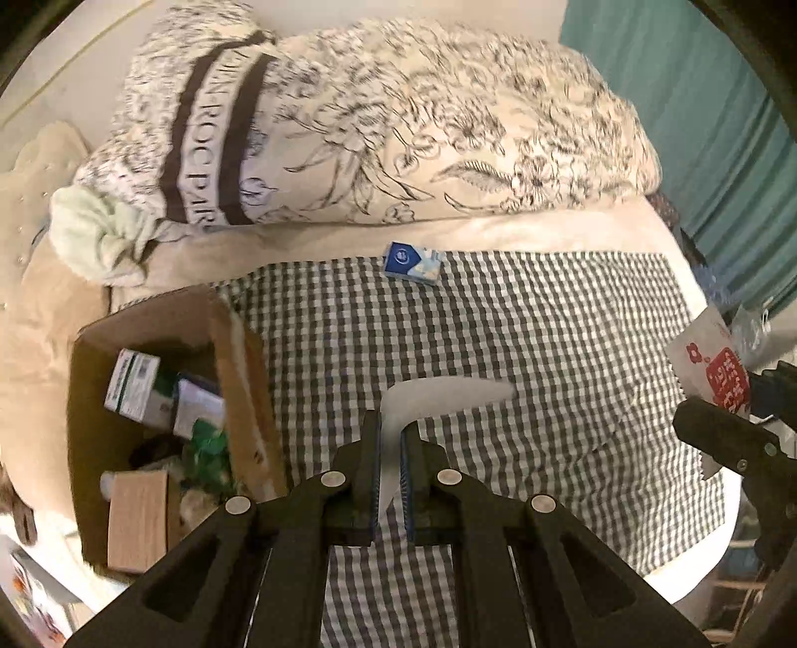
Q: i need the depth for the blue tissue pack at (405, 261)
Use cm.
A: 40
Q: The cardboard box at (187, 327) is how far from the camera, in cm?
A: 27
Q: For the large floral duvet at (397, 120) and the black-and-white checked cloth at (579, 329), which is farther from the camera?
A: black-and-white checked cloth
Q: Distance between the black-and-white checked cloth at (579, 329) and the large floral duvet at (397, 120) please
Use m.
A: 0.36
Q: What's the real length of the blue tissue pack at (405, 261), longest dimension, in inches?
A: 3
